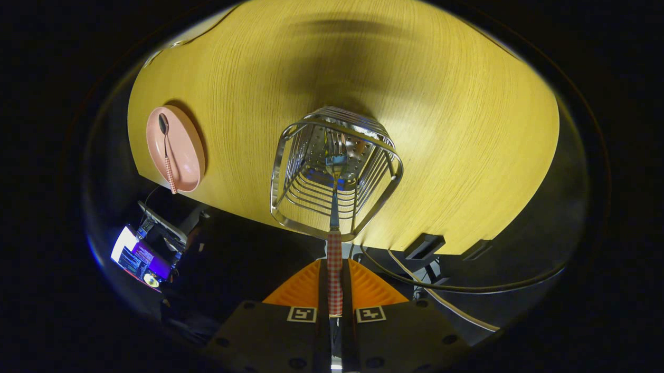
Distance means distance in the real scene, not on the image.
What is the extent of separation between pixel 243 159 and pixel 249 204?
0.112 m

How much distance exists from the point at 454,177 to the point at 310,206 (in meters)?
0.221

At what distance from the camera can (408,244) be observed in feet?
0.965

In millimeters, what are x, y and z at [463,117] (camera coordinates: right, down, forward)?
(144, -91, 135)

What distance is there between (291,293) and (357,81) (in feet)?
0.677

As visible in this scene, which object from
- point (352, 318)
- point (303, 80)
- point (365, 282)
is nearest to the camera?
point (352, 318)

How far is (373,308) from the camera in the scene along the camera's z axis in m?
0.060

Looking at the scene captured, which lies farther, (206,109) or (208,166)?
(208,166)

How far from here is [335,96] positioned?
0.509 ft

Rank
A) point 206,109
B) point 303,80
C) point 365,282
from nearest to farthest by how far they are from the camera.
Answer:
point 365,282, point 303,80, point 206,109

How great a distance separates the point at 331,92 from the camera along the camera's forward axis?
0.153m

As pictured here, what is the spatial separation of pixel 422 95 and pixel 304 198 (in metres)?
0.226

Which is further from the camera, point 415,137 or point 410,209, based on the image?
point 410,209

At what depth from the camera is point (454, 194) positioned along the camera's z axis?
0.670 feet

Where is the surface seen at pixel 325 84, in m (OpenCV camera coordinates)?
(-0.007, -0.120, 0.147)

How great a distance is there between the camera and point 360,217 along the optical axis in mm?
269

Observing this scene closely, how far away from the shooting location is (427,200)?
222 mm

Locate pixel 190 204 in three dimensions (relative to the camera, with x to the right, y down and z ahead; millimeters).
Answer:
(-1031, 133, 937)

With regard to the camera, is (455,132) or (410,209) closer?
(455,132)

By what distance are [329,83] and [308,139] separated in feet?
0.248

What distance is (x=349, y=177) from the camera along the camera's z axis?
0.707 feet

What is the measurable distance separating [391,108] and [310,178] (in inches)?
5.50

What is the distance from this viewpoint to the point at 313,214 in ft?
0.933
